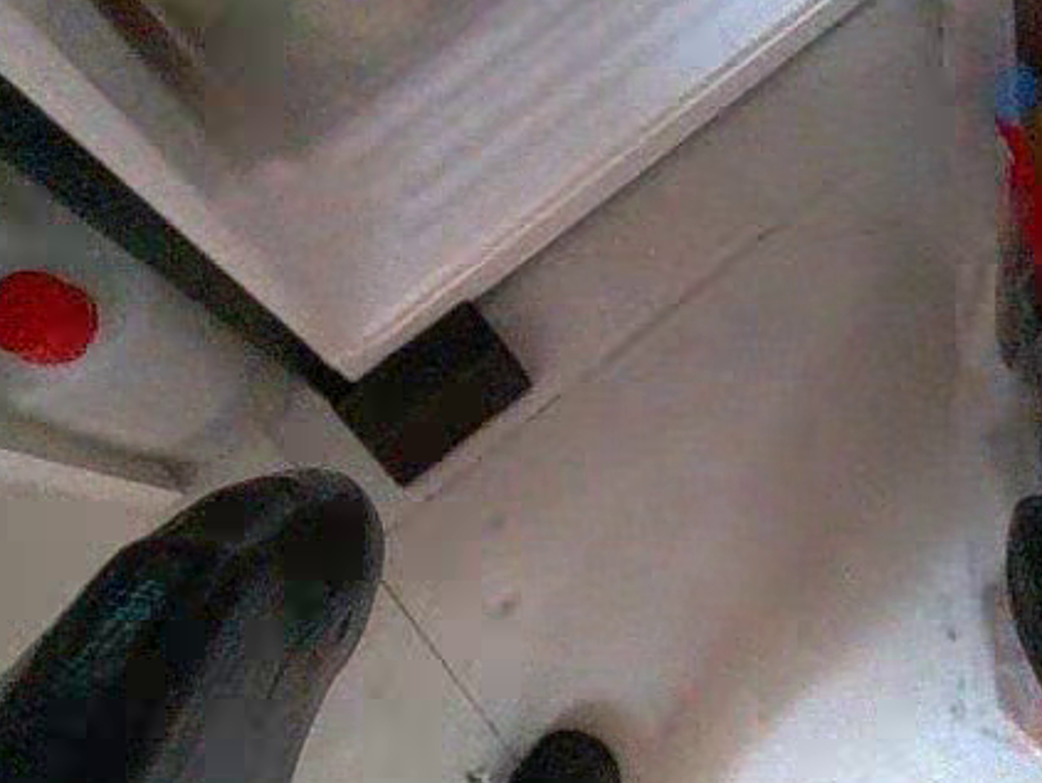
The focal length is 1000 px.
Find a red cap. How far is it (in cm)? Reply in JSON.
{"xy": [48, 324], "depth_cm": 43.9}
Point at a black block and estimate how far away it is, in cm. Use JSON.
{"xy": [428, 386], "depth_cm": 62.9}
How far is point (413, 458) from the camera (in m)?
0.64
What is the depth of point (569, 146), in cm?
59.4
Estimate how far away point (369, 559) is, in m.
0.11
